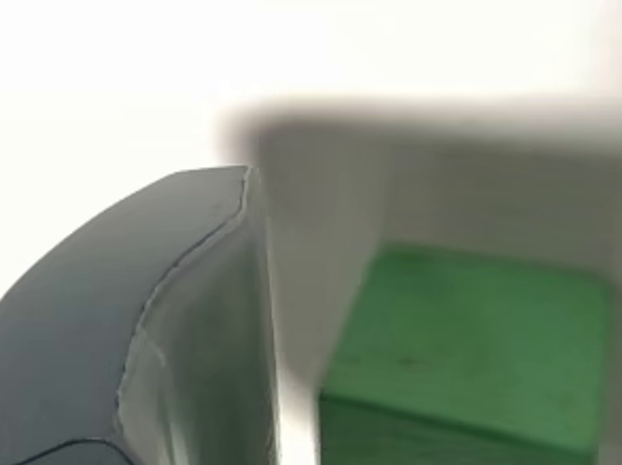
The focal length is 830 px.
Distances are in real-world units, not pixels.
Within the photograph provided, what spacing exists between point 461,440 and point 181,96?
0.251 feet

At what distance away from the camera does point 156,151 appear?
15.8 cm

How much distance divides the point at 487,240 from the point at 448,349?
26 millimetres

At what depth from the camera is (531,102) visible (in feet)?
0.426

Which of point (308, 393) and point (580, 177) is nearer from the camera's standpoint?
point (580, 177)

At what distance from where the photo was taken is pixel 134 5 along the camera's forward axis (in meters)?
0.141

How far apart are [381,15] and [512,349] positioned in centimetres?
5.5

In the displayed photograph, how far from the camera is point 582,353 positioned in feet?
0.423

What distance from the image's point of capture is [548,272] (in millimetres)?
144

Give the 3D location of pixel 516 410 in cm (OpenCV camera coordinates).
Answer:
(2.9, 2.5, 11.9)

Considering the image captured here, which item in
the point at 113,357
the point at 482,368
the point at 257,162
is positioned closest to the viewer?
the point at 113,357

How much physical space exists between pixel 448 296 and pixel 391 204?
20mm

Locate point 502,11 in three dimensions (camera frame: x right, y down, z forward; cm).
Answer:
(2.8, -3.2, 12.3)

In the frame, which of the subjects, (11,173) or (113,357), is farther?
(11,173)

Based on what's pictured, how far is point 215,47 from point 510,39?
4.8cm

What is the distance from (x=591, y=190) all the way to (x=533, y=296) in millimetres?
19

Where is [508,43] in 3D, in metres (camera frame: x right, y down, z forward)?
(0.029, -0.028, 0.126)

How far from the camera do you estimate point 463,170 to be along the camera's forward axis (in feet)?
0.461

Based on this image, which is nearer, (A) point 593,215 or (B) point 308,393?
(A) point 593,215

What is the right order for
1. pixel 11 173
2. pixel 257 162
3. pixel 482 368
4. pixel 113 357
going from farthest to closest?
pixel 11 173, pixel 257 162, pixel 482 368, pixel 113 357

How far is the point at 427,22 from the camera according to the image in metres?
0.128

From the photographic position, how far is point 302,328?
0.567ft

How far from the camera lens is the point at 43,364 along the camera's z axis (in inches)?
3.17
